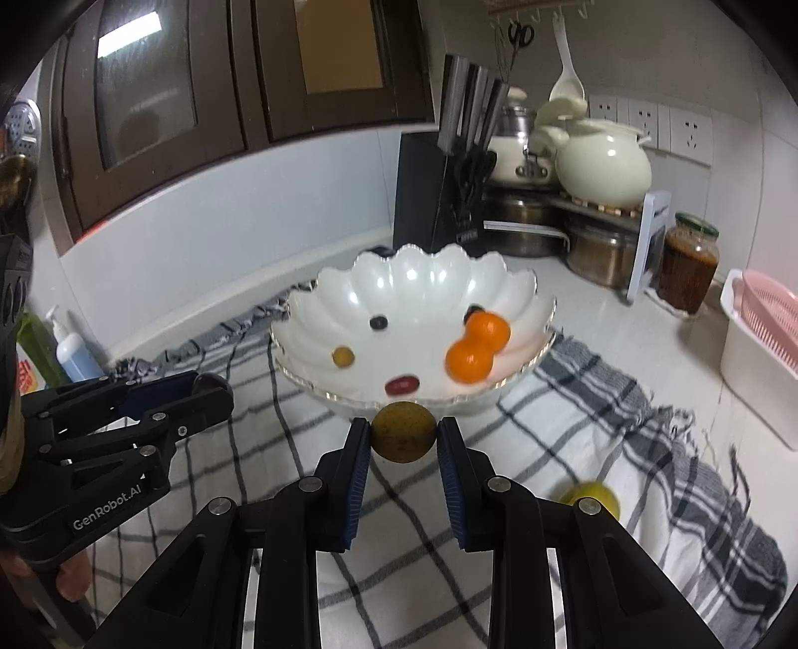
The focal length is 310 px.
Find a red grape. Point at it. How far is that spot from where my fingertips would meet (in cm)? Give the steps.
Where the fingertips would meet: at (406, 428), depth: about 12.9 cm
Red grape: at (402, 385), depth: about 27.7 cm
Forward = object depth - fingertip depth = 27.7 - 12.9 = 14.8 cm
Right of the fingertips: about -0.3 cm
Down from the fingertips: about 0.1 cm
Distance = sqrt(forward^2 + right^2 + down^2) = sqrt(14.8^2 + (-0.3)^2 + 0.1^2) = 14.8 cm
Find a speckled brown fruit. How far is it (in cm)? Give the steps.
Position in the image: (403, 432)
Edges: (403, 401), (403, 464)
Apparent size = 464 - 401 = 63 px
True size: about 2.6 cm
Depth = focal length * true size / apparent size = 310 * 2.6 / 63 = 12.8 cm
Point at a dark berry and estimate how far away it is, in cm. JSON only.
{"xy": [378, 323], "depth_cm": 36.4}
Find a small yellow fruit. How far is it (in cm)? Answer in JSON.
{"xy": [343, 358], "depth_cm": 31.3}
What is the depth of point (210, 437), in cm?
26.8
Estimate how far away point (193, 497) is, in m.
0.209
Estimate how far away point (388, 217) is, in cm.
55.1
